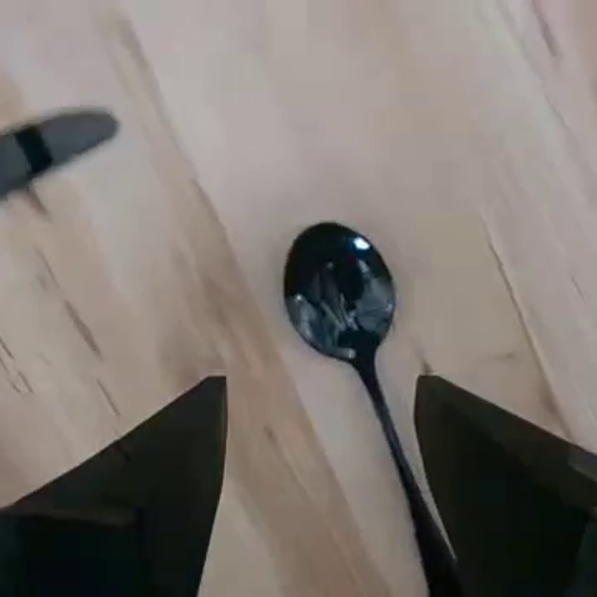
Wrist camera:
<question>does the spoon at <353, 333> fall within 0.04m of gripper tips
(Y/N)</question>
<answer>N.</answer>
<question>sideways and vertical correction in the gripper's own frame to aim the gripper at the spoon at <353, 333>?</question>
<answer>Right: 0.019m, then down: 0.022m.</answer>
